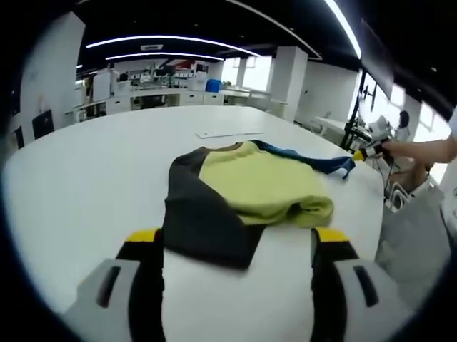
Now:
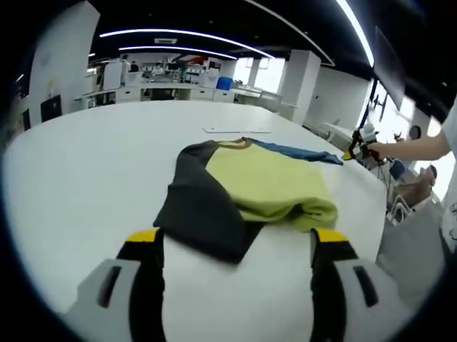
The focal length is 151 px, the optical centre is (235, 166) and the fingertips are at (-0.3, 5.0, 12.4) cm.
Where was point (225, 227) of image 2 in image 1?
[227, 234]
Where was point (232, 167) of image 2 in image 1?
[226, 173]
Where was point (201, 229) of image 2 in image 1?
[203, 238]
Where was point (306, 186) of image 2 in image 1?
[301, 184]
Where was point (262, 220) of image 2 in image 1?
[263, 223]
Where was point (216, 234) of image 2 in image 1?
[218, 242]
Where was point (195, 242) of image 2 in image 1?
[198, 253]
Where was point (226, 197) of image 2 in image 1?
[223, 204]
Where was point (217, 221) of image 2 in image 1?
[218, 229]
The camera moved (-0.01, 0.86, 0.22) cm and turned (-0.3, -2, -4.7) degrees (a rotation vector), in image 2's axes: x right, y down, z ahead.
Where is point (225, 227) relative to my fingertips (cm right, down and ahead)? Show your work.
Match in image 1: (227, 234)
Lens distortion: small
With the camera's turn undone = (227, 234) rotated by (0.3, 2, 4.7) degrees = (227, 232)
Parallax in y = 232 - 227 = 5 px, too small to triangulate
Depth ≈ 17.4 cm
Right of the camera ≈ -1.3 cm
Down from the camera ≈ 7.5 cm
From the fingertips = (right, down, depth) - fingertips = (-1.3, 7.5, 17.4) - (-0.3, 5.0, 12.4) = (-1.0, 2.5, 5.0) cm
Between the fingers? no
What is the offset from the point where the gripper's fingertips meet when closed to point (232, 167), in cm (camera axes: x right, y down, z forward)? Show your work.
Match in image 1: (226, 173)
Lens distortion: small
With the camera's turn undone = (226, 173) rotated by (0.3, 2, 4.7) degrees = (231, 172)
Parallax in y = 172 - 167 = 5 px, too small to triangulate
Depth ≈ 32.5 cm
Right of the camera = (x - centre x) * depth / focal length = (232 - 235) * 32.5 / 151 = -0.6 cm
Down from the camera = (y - centre y) * depth / focal length = (167 - 166) * 32.5 / 151 = 0.2 cm
From the fingertips = (right, down, depth) - fingertips = (-0.6, 0.2, 32.5) - (-0.3, 5.0, 12.4) = (-0.3, -4.8, 20.1) cm
Between the fingers? no
